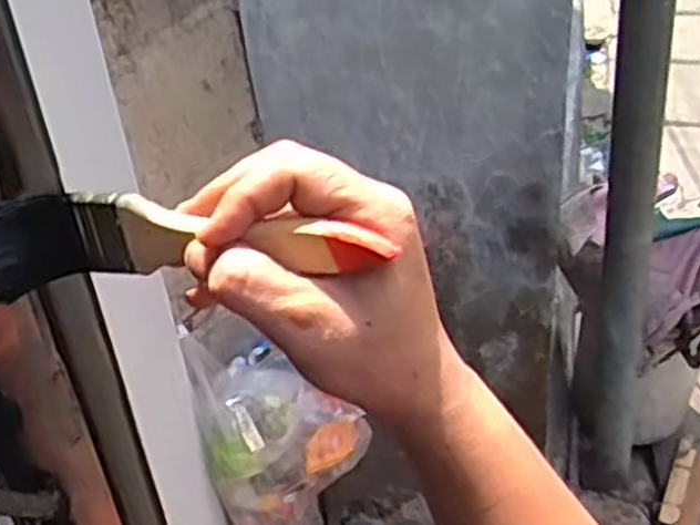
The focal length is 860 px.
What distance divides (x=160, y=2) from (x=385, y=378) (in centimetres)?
77.2

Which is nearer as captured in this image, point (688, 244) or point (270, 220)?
point (270, 220)

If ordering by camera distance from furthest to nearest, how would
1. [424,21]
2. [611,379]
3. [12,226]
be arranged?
[611,379] → [424,21] → [12,226]

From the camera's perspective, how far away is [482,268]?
4.334 ft

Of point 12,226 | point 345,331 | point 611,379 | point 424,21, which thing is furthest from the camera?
point 611,379

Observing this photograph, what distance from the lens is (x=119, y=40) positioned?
3.029ft

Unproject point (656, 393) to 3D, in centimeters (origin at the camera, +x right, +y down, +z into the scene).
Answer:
(65.9, 28.3, 182.5)

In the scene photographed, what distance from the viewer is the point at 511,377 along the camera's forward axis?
1.484 m

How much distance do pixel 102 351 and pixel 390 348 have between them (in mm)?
224

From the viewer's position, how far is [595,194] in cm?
170.3

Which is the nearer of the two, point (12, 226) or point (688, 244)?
point (12, 226)

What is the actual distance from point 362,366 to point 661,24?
1.146 meters

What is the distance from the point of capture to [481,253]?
1304 millimetres

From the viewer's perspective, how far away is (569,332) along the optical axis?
2.035 m

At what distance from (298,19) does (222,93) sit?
0.461 ft

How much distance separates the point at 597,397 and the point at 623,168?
0.614 metres

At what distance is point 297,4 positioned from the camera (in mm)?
1121

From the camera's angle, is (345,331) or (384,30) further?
(384,30)

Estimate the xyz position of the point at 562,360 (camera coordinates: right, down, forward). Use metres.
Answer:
(0.509, 0.235, 2.042)

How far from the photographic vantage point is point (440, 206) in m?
1.283

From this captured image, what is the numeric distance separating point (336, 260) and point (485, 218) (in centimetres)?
98.1

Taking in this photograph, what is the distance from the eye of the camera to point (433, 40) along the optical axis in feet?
3.715

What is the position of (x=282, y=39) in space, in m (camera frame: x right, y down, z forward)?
(-0.089, -0.296, 1.143)
